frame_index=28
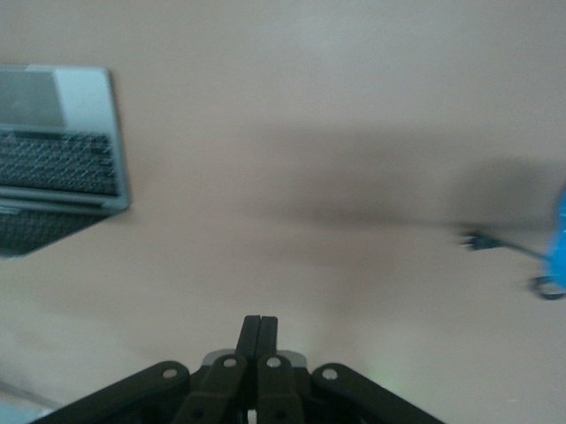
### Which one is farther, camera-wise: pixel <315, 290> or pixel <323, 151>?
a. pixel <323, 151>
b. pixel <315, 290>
b

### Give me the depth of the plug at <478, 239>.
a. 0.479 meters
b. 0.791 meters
a

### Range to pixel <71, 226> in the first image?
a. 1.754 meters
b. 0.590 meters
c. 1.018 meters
b

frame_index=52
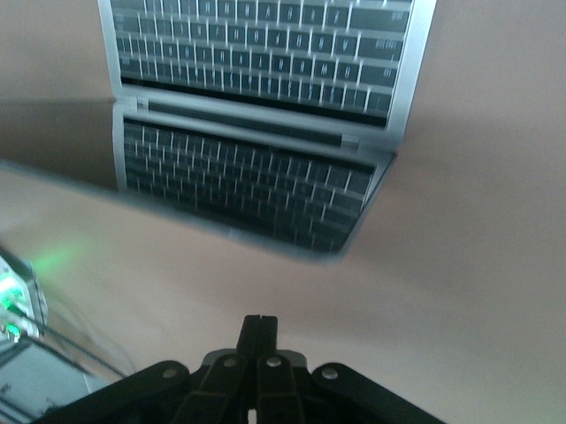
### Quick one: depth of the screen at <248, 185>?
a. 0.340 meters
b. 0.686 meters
a

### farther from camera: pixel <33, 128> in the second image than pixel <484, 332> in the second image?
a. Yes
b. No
a

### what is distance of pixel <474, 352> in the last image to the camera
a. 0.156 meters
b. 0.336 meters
b

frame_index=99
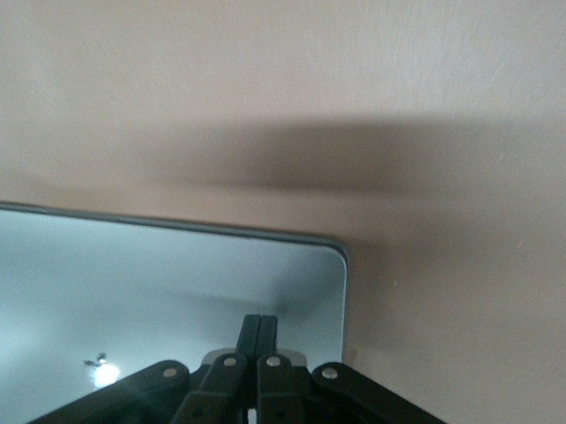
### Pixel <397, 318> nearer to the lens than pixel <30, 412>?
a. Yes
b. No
a

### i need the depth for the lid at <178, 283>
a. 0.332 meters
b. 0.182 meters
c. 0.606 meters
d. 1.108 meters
b

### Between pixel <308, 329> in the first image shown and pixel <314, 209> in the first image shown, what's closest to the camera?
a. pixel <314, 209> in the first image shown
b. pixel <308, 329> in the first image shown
a

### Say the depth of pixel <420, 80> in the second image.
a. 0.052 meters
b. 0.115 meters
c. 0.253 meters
c

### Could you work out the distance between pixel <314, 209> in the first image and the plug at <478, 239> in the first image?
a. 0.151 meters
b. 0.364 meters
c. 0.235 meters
c

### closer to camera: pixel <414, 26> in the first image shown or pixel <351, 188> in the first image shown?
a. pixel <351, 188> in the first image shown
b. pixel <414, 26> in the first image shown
b

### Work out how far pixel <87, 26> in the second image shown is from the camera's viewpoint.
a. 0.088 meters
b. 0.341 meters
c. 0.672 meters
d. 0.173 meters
b

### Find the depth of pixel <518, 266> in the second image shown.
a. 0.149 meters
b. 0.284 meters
b

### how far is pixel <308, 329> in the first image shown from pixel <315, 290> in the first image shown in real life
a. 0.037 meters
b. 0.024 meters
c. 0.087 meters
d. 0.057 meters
c

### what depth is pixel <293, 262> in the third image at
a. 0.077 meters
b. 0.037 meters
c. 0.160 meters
c

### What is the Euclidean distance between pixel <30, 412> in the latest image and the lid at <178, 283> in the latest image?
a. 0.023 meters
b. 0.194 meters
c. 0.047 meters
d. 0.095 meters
b

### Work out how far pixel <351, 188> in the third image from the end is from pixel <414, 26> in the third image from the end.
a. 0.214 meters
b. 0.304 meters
a

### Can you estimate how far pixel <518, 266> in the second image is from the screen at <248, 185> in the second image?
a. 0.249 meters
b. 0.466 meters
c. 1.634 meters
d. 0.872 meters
a

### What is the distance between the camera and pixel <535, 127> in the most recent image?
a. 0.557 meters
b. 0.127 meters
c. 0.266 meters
b

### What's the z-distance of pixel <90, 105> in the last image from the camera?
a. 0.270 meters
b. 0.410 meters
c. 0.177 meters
c

